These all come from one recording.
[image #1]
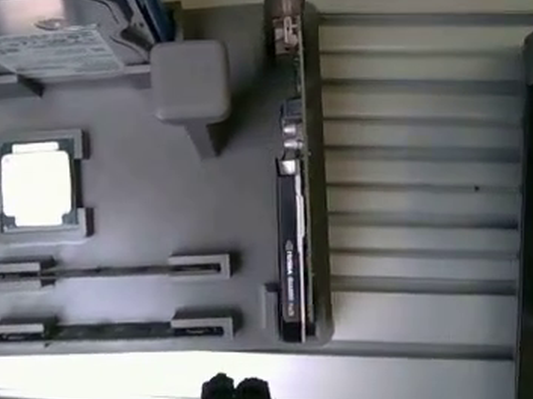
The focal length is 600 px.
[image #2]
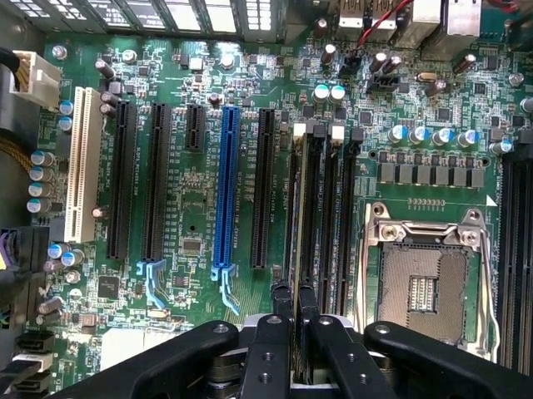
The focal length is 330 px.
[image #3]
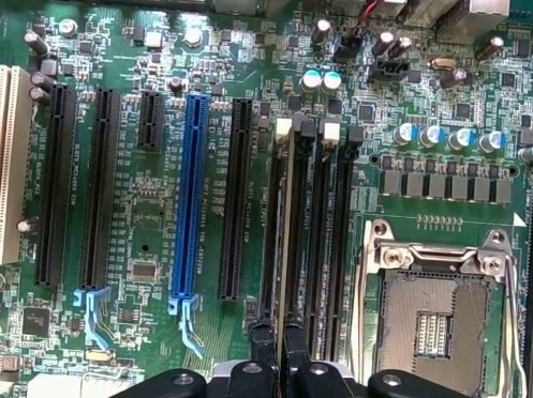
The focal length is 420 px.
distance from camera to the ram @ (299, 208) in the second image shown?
Approximately 184 mm.

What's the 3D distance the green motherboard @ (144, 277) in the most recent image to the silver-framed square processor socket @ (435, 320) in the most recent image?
Approximately 135 mm.

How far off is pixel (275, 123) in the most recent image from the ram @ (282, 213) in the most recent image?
Approximately 42 mm.

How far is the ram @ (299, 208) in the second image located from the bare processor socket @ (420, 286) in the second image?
Straight line: 84 mm.

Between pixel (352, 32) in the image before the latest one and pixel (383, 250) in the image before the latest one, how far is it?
Roughly 124 mm.

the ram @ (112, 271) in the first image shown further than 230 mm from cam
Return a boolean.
True

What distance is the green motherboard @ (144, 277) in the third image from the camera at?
Its depth is about 189 mm.

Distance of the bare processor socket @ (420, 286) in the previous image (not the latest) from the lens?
It's roughly 187 mm from the lens.

